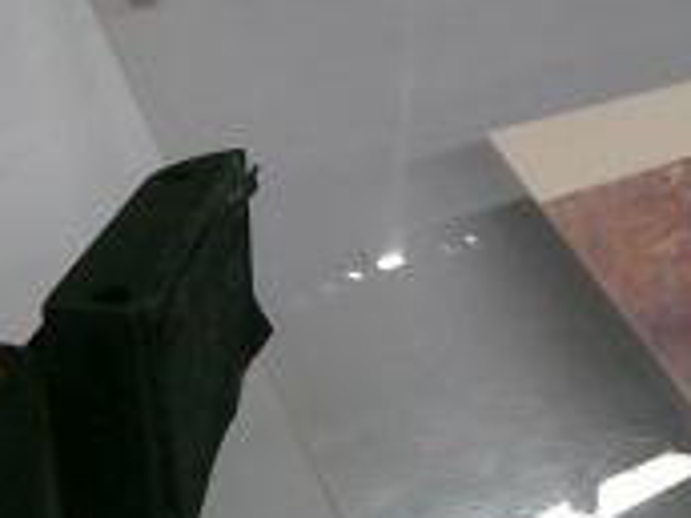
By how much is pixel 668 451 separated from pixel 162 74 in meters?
0.147

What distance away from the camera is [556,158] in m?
0.193

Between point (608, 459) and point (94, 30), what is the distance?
15.7 centimetres

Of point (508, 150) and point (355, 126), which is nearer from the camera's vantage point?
point (508, 150)

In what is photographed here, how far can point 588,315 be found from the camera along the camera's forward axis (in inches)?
7.86

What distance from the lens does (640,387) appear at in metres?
0.197

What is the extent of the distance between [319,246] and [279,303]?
1.7cm

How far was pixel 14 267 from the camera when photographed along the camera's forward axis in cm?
18.3

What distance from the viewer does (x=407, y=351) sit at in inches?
7.56

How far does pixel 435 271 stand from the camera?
203 mm

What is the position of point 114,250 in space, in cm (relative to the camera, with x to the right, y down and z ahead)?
(-2.1, -0.1, 8.2)

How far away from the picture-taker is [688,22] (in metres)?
0.266

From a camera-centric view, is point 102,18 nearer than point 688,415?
No

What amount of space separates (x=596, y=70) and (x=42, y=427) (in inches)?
8.50

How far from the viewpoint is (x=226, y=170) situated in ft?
0.315

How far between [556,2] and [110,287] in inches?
8.53

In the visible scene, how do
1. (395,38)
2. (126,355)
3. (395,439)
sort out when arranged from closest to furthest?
(126,355), (395,439), (395,38)

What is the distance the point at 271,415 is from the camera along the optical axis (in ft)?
0.587

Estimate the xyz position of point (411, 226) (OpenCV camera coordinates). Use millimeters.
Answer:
(16, -8, 208)

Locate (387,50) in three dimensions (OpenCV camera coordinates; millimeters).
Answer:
(12, -57, 234)

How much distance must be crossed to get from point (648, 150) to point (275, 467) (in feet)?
0.359

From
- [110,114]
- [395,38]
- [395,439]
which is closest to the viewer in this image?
[395,439]

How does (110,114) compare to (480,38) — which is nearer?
(110,114)
